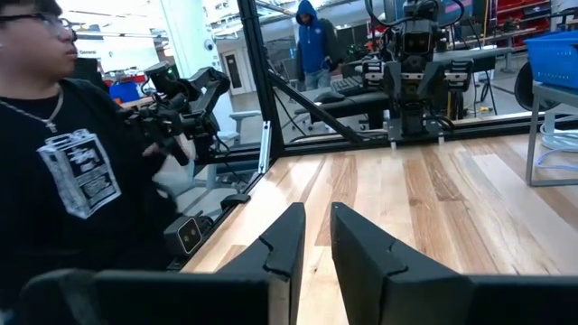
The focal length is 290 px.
the spot at pixel (265, 196) distance from lens: 60.5 centimetres
the spot at pixel (515, 266) distance from lens: 31.1 centimetres
the spot at pixel (178, 17) distance from lens: 397.7 centimetres
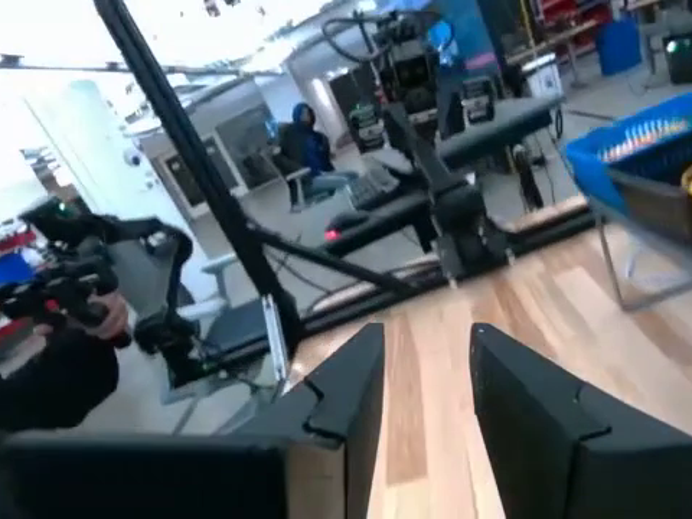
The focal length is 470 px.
the spot at pixel (624, 299) distance from lens: 55.6 centimetres
the spot at pixel (224, 356) distance from lens: 96.0 centimetres
the spot at pixel (473, 160) distance from lens: 119.1 centimetres
